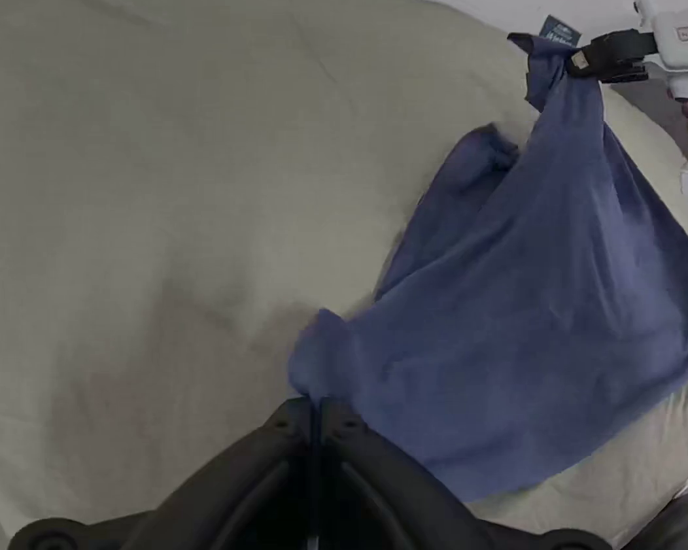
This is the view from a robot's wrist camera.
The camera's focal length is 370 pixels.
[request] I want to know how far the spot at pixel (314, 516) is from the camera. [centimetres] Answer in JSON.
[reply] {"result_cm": 9.2}
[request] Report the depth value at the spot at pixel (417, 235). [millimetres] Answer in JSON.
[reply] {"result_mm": 250}
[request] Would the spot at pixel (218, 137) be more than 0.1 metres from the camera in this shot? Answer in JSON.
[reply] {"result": true}
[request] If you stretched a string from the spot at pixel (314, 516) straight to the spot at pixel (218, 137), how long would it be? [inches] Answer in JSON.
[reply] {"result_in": 9.8}
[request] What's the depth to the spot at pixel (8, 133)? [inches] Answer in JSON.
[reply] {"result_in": 7.5}
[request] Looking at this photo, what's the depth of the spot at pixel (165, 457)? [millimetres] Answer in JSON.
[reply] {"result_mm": 143}
